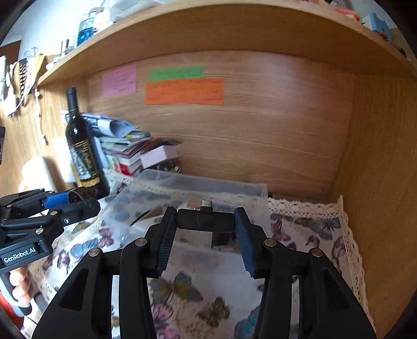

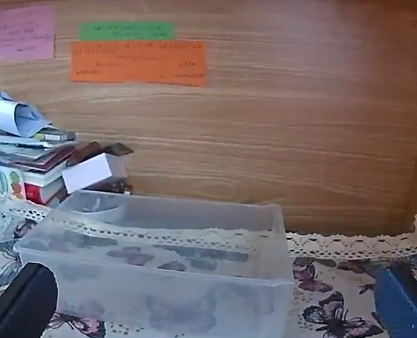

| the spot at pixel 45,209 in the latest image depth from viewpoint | 478 mm. |
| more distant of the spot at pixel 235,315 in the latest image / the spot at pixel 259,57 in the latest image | The spot at pixel 259,57 in the latest image. |
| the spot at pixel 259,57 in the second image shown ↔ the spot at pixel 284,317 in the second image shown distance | 337 mm. |
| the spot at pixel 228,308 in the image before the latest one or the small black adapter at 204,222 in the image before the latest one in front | The small black adapter at 204,222 in the image before the latest one. |
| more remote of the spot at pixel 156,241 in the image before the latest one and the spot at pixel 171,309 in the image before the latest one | The spot at pixel 171,309 in the image before the latest one. |
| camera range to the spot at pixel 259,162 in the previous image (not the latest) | 377 mm. |
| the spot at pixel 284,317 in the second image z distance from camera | 307 mm. |
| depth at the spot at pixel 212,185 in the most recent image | 558 mm. |
